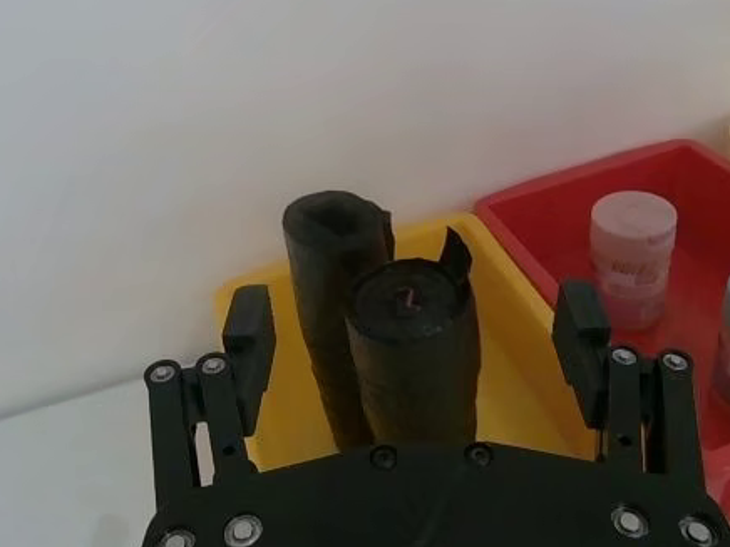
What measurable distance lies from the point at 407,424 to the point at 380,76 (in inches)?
9.31

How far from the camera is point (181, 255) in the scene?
0.430 meters

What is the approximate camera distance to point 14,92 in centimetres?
35.5

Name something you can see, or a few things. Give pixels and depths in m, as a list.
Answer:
- garbage bag (409,362): 0.229 m

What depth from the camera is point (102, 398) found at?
449 mm

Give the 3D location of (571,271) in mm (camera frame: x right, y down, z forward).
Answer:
(147, -1, 462)

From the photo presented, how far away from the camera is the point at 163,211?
0.412m

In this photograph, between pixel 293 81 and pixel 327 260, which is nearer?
pixel 327 260

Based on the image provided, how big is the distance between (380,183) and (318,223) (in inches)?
6.32

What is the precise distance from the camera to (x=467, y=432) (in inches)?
10.66

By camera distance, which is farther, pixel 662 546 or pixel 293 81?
pixel 293 81

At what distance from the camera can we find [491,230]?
0.422 metres

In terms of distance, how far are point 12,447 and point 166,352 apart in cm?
10.7

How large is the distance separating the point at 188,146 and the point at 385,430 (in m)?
0.223

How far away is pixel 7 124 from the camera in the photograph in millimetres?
362

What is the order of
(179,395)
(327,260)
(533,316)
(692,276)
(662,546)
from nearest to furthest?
(662,546)
(179,395)
(327,260)
(533,316)
(692,276)

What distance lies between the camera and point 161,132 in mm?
386

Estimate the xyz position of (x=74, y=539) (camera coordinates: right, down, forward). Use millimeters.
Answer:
(-157, 144, 372)
